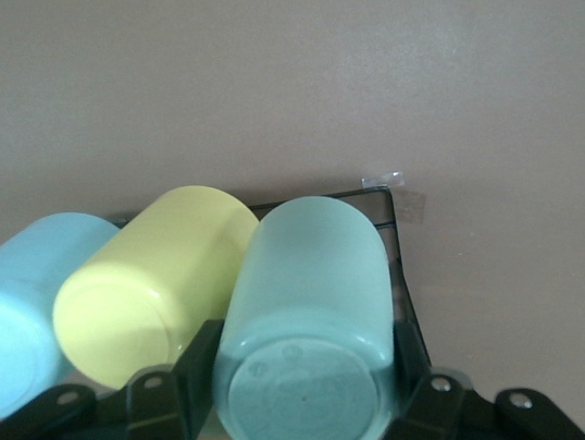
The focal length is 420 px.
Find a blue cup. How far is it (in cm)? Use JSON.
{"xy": [305, 378], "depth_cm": 12.3}
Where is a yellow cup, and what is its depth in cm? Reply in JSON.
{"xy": [133, 307], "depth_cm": 15.3}
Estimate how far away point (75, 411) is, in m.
0.101
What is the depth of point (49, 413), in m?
0.100
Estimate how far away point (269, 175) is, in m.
0.314
